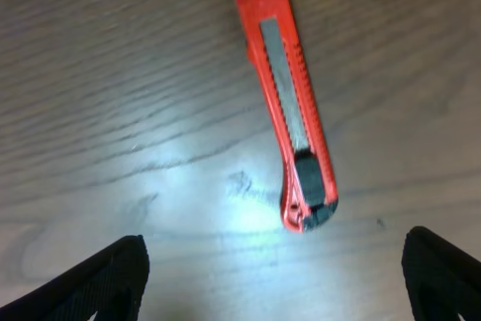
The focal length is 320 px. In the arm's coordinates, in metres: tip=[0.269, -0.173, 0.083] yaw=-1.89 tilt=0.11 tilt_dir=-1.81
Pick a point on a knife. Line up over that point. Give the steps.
Knife: at (287, 113)
Where the gripper would land: (251, 133)
Error right in the image ≈ 0.019 m
Error up in the image ≈ 0.015 m
Image right, in the arm's axes = (cos(yaw), sin(yaw)) = (cos(-1.89), sin(-1.89)) = (-0.314, -0.949)
Image up, in the arm's axes = (-sin(yaw), cos(yaw)) = (0.949, -0.314)
Move = error right · image right + error up · image up = 0.019 · (-0.314, -0.949) + 0.015 · (0.949, -0.314) = (0.008, -0.023) m
Goal = tip + move = (0.269, -0.173) + (0.008, -0.023) = (0.277, -0.196) m
Length of the move = √(0.008² + (-0.023)²) = 0.024 m
Lined up to begin with (within 0.02 m)? 0.024 ≥ 0.02, so no
